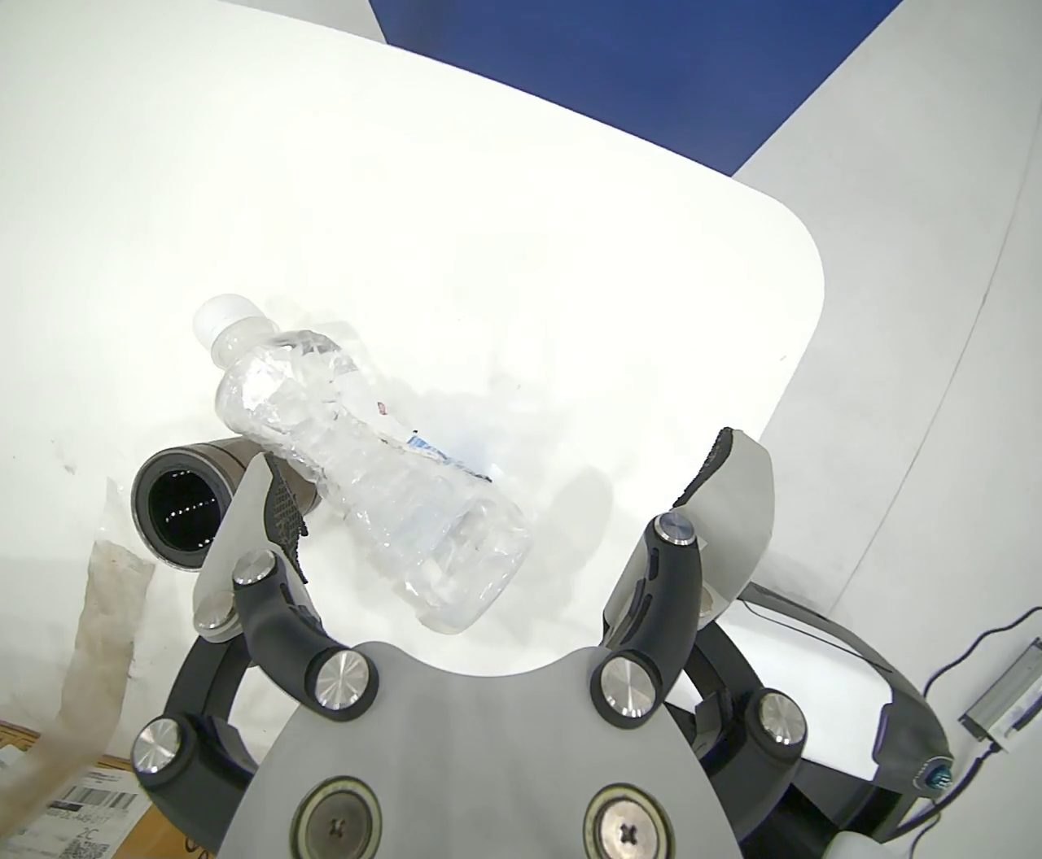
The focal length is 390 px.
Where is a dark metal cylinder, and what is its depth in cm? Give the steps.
Location: (182, 493)
Edge pixels: (152, 552), (210, 442)
Span in pixels = √((210 − 152)² + (552 − 442)²) = 124 px
Physical span ≈ 5.3 cm
Distance = focal length × physical span / span in pixels = 390 × 5.3 / 124 = 16.7 cm
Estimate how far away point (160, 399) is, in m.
0.235
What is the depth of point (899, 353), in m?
0.746
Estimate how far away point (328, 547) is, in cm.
22.9
